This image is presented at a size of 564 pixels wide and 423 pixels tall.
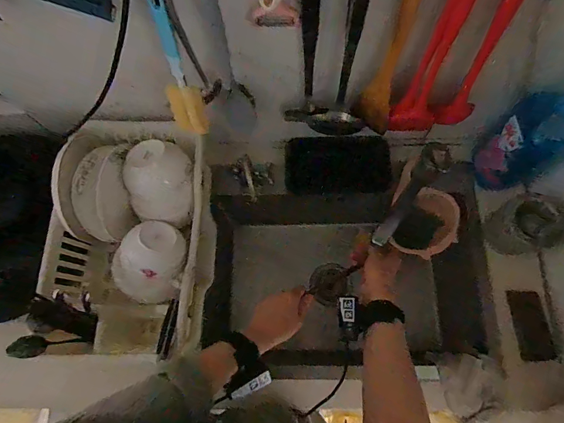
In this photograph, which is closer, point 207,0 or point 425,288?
point 207,0

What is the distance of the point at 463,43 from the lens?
0.455m

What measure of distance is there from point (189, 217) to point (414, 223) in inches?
18.80

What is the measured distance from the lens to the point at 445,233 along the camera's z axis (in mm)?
734

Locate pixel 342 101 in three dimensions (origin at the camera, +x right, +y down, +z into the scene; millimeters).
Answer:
(100, -181, 583)

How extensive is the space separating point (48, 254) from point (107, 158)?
193 mm

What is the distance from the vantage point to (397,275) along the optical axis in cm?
76.1

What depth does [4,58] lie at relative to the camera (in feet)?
1.884

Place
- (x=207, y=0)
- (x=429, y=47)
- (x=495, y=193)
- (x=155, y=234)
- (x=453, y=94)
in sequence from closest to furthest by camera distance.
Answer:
(x=207, y=0)
(x=429, y=47)
(x=453, y=94)
(x=155, y=234)
(x=495, y=193)

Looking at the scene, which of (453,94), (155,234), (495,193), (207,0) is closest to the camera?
(207,0)

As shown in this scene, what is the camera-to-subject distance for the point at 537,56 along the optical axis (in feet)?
1.968

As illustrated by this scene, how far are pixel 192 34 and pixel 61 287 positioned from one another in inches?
19.56

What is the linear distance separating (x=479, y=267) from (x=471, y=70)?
0.410 meters

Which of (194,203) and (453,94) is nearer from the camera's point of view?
(453,94)

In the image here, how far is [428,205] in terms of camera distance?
746 millimetres

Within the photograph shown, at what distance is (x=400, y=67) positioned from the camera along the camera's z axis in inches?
20.28

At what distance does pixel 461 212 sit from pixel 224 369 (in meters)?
0.576

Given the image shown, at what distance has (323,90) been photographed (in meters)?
0.571

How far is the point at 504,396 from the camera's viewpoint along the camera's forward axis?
1.977ft

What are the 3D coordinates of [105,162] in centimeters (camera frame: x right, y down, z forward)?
(-29.6, -8.1, 59.6)

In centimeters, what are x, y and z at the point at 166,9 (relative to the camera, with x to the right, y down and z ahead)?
(-13.8, -24.1, 43.1)

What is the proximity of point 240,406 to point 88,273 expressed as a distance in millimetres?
405
